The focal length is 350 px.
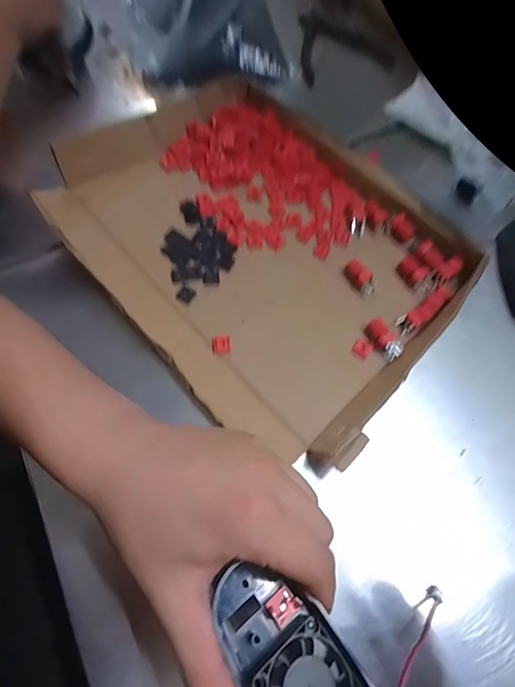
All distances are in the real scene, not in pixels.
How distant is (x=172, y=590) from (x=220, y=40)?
518mm

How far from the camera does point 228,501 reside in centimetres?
16.2

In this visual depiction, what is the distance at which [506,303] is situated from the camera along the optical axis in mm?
325

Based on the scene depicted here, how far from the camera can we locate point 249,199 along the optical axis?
0.348 m

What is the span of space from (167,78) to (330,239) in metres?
0.276

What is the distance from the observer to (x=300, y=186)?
0.348 meters

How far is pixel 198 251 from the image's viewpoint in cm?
31.4

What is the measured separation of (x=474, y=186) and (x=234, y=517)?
15.29 inches

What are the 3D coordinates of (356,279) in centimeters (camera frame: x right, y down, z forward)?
(8.5, -5.4, 30.0)

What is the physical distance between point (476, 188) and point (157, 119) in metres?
0.326

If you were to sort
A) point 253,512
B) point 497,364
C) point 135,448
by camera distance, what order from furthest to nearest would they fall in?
point 497,364, point 135,448, point 253,512

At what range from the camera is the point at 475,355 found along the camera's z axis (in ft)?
1.083

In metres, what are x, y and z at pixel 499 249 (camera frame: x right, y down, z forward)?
(0.229, -0.089, 0.333)

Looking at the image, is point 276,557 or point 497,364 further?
point 497,364

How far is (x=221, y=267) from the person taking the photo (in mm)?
307

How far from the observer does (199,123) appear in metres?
0.361

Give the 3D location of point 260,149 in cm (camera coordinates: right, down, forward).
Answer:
(0.4, -19.8, 35.9)

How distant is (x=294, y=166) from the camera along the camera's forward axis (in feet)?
1.156

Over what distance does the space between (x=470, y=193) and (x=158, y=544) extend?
1.364ft

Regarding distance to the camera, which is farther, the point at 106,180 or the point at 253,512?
the point at 106,180

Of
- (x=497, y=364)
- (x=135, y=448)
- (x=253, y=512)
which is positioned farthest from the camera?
(x=497, y=364)

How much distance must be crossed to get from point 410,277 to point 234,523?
0.824 feet
